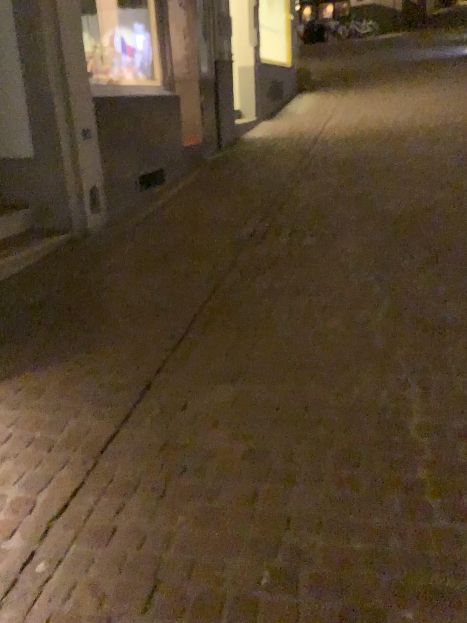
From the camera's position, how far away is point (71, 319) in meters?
3.29

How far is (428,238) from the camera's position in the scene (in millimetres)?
4128

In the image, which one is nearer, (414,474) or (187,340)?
(414,474)

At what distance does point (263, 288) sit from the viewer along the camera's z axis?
357 cm

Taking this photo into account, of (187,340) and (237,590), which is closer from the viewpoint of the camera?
(237,590)

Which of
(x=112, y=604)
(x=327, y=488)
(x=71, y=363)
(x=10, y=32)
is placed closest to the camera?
(x=112, y=604)

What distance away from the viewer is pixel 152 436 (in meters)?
2.34

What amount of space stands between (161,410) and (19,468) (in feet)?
1.88

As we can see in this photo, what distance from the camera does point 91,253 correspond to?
169 inches

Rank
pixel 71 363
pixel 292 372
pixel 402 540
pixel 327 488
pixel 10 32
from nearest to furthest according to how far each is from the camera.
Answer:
1. pixel 402 540
2. pixel 327 488
3. pixel 292 372
4. pixel 71 363
5. pixel 10 32

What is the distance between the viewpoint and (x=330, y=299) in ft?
11.0

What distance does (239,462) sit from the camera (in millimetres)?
2138

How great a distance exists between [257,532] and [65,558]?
56 centimetres

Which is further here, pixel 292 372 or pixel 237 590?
pixel 292 372

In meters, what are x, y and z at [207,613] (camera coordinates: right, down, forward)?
(-0.07, 0.77, 1.59)

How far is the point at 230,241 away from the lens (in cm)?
442

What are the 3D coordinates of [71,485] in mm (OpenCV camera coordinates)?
(-548, 588, 2112)

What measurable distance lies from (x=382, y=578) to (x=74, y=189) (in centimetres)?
354

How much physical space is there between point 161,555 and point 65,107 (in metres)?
3.40

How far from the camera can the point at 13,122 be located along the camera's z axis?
432cm

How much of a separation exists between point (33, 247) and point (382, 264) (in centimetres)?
232

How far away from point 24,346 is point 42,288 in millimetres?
742

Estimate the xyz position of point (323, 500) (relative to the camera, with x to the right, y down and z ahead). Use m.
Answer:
(0.28, 0.58, 1.93)
